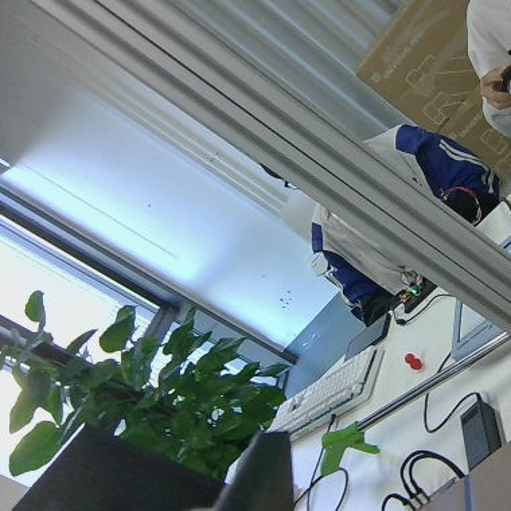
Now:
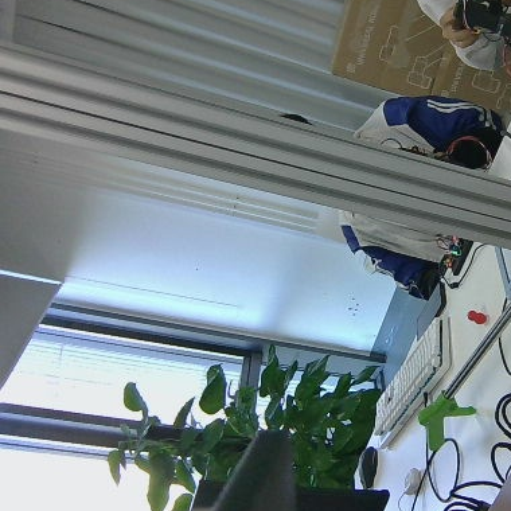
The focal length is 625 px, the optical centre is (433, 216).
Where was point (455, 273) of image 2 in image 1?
[406, 311]
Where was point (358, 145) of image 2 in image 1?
[392, 171]
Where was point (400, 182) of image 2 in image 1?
[416, 219]
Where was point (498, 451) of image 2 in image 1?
[391, 501]
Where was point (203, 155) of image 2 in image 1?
[245, 123]
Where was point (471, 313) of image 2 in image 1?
[408, 356]
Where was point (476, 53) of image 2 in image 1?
[503, 116]
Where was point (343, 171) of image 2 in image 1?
[369, 189]
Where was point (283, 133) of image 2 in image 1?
[328, 133]
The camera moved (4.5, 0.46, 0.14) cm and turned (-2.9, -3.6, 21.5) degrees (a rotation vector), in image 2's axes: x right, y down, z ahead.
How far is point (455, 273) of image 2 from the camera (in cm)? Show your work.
In image 1: (406, 311)
Lens distortion: small
With the camera's turn undone = (406, 311) rotated by (2.9, 3.6, -21.5) degrees = (475, 276)
Shift in x = 475 - 455 = 20 px
Pixels from centre = 475 - 433 = 42 px
Depth = (focal length * move right - pixels from centre * move ahead) / shift = (625 * 4.5 - 42 * 0.14) / 20 = (2812.5 - 5.88) / 20 = 2806.62 / 20 = 140.3 cm
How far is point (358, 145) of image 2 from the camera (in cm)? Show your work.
In image 1: (392, 171)
Lens distortion: small
With the camera's turn undone = (392, 171) rotated by (2.9, 3.6, -21.5) degrees = (411, 151)
Shift in x = 411 - 358 = 53 px
Pixels from centre = 411 - 433 = -22 px
Depth = (focal length * move right - pixels from centre * move ahead) / shift = (625 * 4.5 - (-22) * 0.14) / 53 = (2812.5 - (-3.08)) / 53 = 2815.58 / 53 = 53.1 cm
